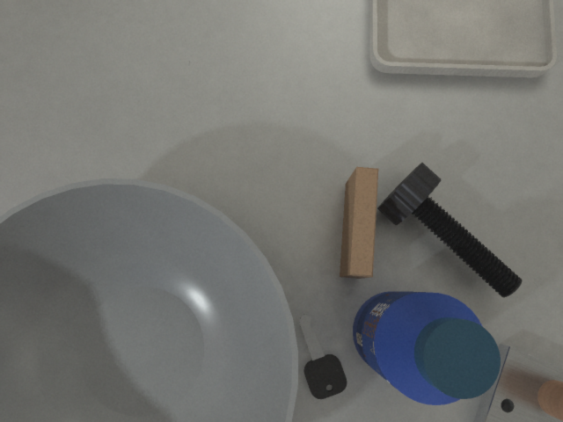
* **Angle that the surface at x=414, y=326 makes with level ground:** 61°
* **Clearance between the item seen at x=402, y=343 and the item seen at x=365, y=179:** 0.013 metres
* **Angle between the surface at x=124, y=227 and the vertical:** 36°
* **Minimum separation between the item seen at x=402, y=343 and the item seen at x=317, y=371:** 0.012 metres
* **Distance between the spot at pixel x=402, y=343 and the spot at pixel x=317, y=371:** 0.096 metres
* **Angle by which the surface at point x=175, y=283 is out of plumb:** 76°
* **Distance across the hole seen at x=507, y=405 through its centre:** 0.008 metres
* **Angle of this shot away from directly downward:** 9°
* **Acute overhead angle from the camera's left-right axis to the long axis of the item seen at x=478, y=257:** 44°
